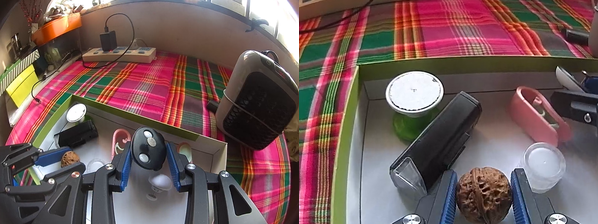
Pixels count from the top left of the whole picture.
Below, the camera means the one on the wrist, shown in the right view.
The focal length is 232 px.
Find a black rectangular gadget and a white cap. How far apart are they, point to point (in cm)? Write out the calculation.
Black rectangular gadget: pixel (439, 141), depth ~ 11.7 cm
White cap: pixel (414, 96), depth ~ 12.6 cm
Difference across the image ~ 2.9 cm
Depth difference = 12.6 - 11.7 = 0.9 cm
Distance = sqrt(difference across the image**2 + depth difference**2) = sqrt(2.9**2 + 0.9**2) = 3.0 cm
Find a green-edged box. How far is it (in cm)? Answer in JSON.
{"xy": [344, 124], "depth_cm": 10.8}
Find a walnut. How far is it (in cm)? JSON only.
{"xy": [484, 194], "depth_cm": 10.3}
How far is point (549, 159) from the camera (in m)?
0.129
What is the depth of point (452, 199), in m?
0.100
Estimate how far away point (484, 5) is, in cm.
29.9
